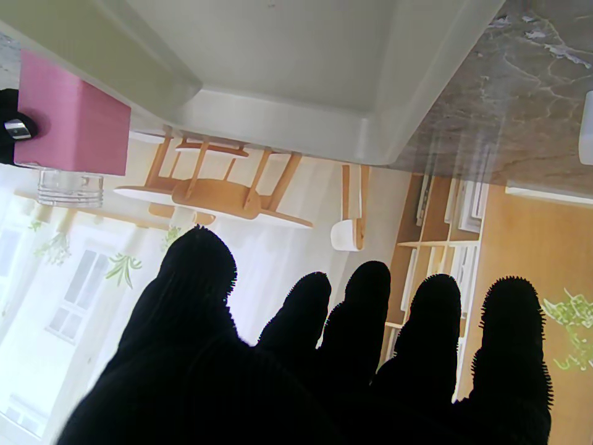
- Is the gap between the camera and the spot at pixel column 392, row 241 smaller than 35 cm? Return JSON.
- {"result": false}
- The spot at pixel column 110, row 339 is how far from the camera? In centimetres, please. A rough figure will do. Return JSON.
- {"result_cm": 56}
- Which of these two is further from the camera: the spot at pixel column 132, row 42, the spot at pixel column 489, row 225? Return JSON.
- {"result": "spot at pixel column 489, row 225"}
